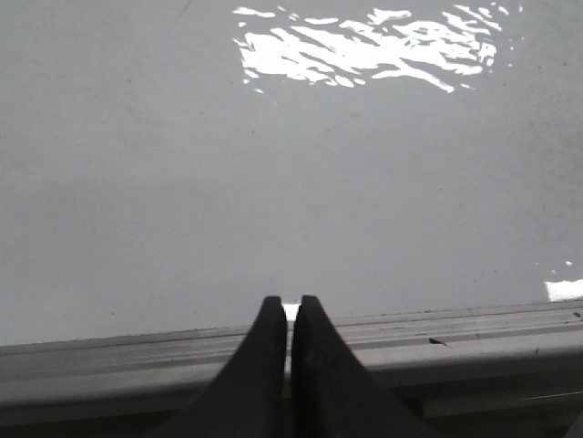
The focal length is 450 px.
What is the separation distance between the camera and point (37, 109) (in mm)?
180

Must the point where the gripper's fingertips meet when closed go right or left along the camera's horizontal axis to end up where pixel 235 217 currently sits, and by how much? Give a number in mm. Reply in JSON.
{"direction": "left", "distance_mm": 22}

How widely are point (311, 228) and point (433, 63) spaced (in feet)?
0.299

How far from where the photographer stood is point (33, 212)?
17.4 centimetres

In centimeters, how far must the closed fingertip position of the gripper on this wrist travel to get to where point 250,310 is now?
5.6

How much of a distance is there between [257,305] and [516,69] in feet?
0.502

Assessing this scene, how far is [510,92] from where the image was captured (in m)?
0.200

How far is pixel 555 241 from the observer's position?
0.191 m

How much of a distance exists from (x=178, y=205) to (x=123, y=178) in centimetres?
2.4

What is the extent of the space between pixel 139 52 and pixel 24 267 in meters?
0.095

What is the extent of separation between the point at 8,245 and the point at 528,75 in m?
0.226

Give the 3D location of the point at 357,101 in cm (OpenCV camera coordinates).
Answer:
(2.8, -4.2, 19.2)

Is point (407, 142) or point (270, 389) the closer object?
point (270, 389)

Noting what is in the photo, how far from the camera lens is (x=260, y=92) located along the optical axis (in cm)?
18.8

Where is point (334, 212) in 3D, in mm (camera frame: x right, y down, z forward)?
(17, 5, 184)

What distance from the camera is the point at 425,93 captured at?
196 mm

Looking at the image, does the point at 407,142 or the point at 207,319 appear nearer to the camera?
the point at 207,319

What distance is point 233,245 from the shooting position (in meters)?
0.178

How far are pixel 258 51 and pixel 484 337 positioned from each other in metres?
0.145

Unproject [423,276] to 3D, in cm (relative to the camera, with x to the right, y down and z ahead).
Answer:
(5.3, 3.0, 18.2)

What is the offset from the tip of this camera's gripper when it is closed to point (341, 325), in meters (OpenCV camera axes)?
(0.019, 0.014, 0.054)

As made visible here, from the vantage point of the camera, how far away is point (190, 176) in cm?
18.0

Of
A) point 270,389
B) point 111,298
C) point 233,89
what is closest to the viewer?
point 270,389

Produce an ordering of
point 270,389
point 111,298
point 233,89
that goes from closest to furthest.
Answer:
point 270,389, point 111,298, point 233,89

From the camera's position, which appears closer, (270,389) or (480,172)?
(270,389)

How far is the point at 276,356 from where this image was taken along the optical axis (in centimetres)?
8.4

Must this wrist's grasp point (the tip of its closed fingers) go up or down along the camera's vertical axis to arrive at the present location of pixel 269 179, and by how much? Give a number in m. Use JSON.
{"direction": "up", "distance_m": 0.042}
